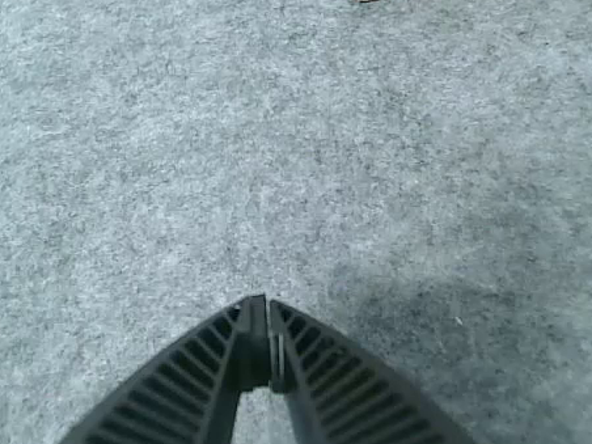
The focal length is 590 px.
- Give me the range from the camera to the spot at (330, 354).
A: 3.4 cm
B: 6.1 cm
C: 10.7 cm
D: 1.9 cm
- C: 10.7 cm
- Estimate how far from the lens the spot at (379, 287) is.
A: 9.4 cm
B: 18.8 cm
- B: 18.8 cm
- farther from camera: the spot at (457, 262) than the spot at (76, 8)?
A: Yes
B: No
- B: No
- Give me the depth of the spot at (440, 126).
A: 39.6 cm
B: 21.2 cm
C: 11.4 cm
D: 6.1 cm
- B: 21.2 cm
